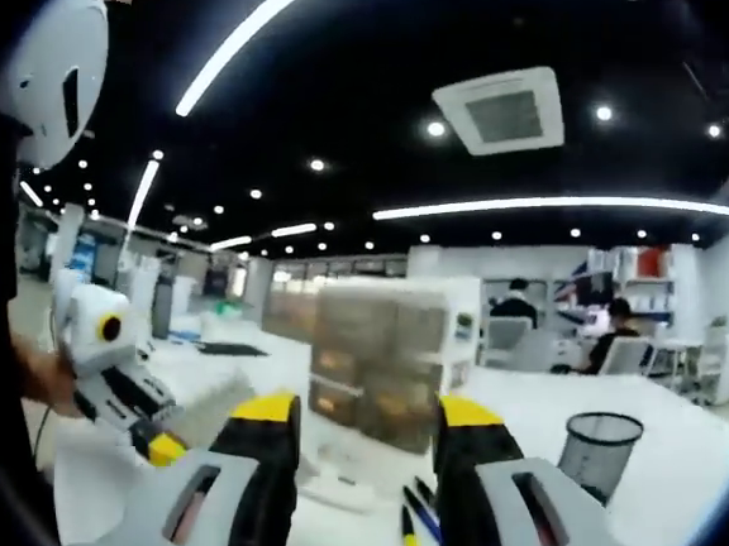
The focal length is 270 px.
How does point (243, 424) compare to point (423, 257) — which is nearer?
point (243, 424)

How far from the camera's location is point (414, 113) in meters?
2.15

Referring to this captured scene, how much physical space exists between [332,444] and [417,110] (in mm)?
2538

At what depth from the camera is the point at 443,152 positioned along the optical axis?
269.5cm

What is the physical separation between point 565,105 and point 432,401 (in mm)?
2656

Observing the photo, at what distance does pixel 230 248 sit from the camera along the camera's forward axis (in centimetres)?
582.0

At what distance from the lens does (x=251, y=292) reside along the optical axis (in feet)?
19.06

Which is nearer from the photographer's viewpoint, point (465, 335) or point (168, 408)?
point (168, 408)

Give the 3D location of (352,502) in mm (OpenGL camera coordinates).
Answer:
(-13, -213, -181)

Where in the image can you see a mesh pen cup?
[600,448]

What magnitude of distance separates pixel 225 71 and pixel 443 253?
5.30m

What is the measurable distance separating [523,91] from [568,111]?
809 millimetres

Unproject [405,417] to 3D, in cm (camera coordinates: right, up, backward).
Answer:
(5.2, -18.7, -30.8)

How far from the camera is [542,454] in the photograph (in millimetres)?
252

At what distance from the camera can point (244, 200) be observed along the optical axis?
14.785 ft

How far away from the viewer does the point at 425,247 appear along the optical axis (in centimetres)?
603.9

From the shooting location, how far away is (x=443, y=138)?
8.056 feet

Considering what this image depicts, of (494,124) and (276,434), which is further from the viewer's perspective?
(494,124)
